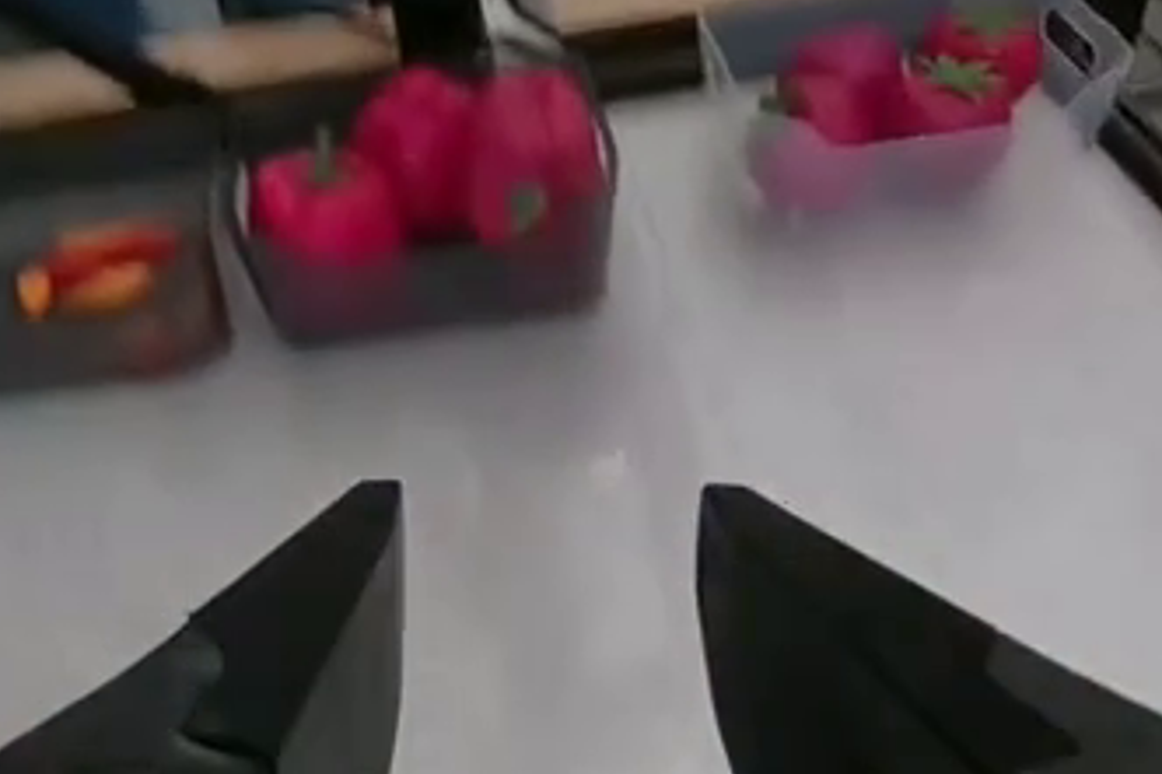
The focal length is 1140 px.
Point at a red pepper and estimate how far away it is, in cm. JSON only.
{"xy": [320, 204], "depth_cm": 55.2}
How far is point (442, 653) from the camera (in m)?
0.453
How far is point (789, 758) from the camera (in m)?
0.083
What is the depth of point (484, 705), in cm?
43.3
